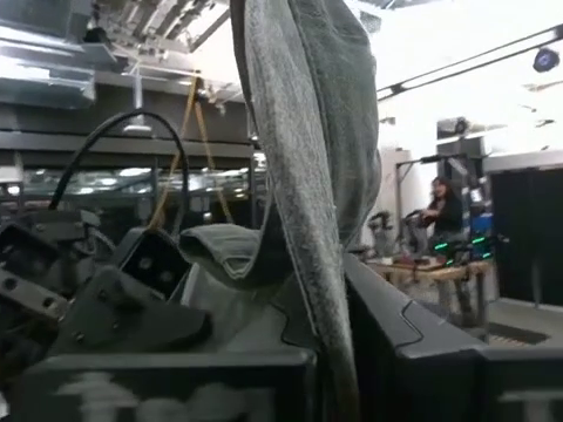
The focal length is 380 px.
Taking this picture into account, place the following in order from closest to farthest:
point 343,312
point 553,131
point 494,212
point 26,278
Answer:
point 343,312 < point 26,278 < point 553,131 < point 494,212

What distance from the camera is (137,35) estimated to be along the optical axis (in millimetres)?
3384

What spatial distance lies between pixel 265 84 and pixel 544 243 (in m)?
5.070

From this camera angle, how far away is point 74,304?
200 mm

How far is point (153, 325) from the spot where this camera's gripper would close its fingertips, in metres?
0.116

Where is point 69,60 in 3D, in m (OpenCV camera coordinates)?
(-2.141, -1.528, 3.939)

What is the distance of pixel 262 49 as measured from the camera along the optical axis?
0.277ft

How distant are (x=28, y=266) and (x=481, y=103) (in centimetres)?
502.9

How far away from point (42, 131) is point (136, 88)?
1228mm

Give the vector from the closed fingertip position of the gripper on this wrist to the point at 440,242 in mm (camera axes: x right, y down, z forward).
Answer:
(1564, 290, 3606)

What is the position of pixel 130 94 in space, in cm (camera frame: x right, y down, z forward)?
(-199.1, -154.8, 513.7)

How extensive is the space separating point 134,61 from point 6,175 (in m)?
2.265

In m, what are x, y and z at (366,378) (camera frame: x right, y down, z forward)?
(0.017, 0.032, 0.073)

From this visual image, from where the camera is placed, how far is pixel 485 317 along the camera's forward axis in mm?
3555

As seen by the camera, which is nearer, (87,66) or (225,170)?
(87,66)

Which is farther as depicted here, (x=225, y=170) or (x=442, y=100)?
(x=225, y=170)

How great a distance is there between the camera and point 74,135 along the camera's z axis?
4.919 meters

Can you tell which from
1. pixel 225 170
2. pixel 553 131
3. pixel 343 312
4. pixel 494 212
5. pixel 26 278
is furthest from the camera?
pixel 225 170

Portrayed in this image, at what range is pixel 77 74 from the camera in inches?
167.85

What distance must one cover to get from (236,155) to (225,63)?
1.329 metres

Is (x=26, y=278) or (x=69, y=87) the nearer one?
(x=26, y=278)

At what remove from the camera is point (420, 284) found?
3591mm

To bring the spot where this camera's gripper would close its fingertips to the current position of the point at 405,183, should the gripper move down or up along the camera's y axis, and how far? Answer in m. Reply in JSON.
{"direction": "up", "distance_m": 0.345}

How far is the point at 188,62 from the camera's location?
4227mm

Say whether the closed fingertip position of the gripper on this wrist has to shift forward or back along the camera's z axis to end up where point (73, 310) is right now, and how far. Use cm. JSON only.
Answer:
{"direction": "forward", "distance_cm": 8.9}

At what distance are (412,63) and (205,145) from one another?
2854 millimetres

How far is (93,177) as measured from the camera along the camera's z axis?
4.903m
